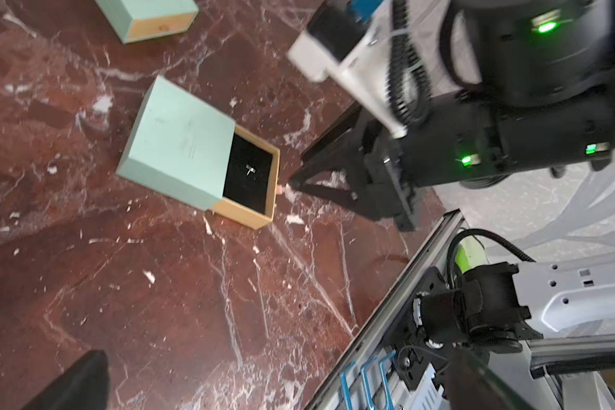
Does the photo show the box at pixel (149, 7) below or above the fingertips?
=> Above.
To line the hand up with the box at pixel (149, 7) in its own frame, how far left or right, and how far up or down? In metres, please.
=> 0.134 m left / 0.065 m up.
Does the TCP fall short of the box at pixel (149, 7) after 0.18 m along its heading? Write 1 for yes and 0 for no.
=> 1
